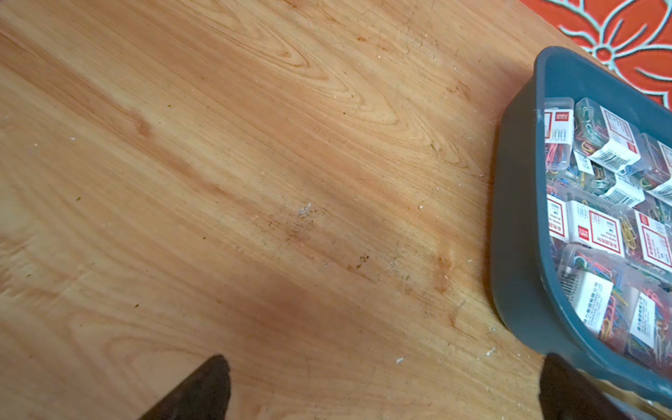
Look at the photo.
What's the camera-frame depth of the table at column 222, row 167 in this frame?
Depth: 21 centimeters.
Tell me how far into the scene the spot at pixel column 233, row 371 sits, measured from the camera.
17 centimeters from the camera.
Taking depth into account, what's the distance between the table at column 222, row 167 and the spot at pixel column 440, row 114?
Looks like 19 centimeters.
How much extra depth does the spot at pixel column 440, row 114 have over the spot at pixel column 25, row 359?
The spot at pixel column 440, row 114 sits 12 centimeters further back.
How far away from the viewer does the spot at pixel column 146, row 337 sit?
Maybe 17 centimeters.
